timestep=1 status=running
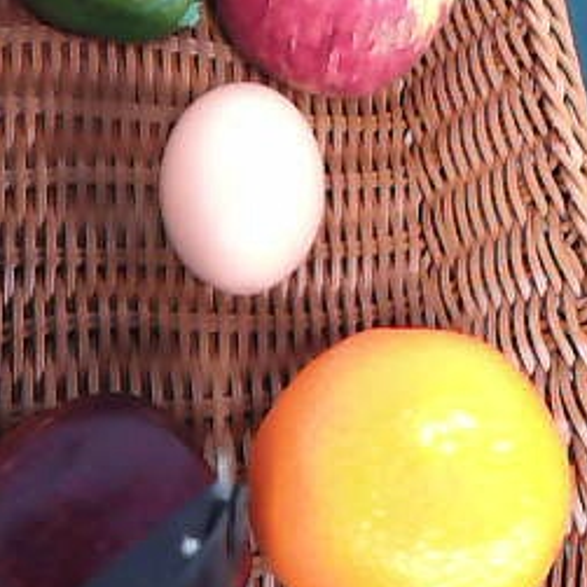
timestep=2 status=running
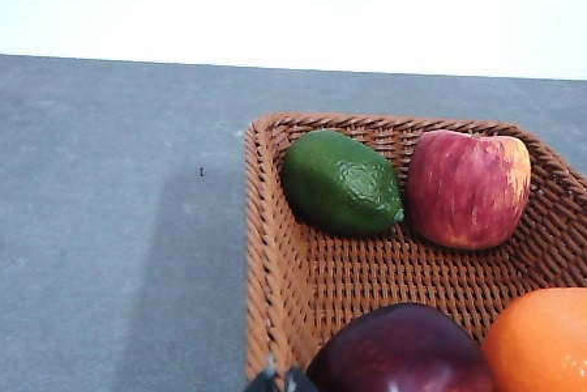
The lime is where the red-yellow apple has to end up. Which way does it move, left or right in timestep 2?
left
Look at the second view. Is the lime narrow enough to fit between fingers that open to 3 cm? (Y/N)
N
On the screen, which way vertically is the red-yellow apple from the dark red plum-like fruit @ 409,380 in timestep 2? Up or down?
up
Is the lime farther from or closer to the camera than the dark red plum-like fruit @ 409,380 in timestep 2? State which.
farther
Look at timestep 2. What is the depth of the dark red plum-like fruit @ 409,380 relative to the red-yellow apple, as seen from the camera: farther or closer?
closer
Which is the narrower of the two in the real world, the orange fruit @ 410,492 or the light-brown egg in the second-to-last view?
the light-brown egg
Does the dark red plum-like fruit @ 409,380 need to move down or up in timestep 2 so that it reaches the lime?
up
